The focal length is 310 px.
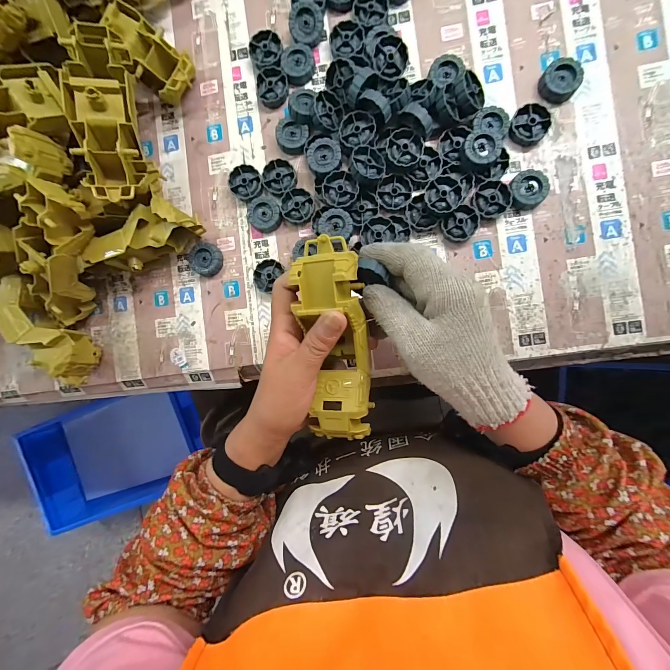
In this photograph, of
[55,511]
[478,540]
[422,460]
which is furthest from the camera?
[55,511]

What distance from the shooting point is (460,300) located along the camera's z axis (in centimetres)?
21.7

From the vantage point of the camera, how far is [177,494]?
0.872ft

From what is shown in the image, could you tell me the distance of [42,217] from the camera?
29.5 cm

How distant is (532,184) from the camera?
326mm

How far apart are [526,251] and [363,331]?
0.719 feet

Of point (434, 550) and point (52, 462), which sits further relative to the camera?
point (52, 462)

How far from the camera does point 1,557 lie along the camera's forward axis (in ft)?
4.43

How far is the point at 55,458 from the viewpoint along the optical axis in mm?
1220

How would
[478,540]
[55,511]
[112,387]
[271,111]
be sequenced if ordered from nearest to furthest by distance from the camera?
1. [478,540]
2. [271,111]
3. [112,387]
4. [55,511]

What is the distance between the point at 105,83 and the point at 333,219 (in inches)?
9.92

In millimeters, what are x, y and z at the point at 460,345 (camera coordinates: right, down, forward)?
(89, 7, 217)

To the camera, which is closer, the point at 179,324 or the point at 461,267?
the point at 461,267

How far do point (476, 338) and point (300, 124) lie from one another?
0.31 m

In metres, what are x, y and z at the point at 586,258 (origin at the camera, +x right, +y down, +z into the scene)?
(0.269, -0.082, 0.326)

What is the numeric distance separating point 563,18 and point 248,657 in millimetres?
623

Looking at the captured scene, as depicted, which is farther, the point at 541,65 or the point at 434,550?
the point at 541,65

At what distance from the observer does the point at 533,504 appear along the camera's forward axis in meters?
0.22

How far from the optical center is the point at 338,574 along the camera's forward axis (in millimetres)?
216

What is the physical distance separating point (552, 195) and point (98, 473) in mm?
1739

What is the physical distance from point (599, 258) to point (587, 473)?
9.02 inches

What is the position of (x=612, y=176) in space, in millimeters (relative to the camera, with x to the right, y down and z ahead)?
(294, -168, 323)

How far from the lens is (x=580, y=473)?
0.755ft
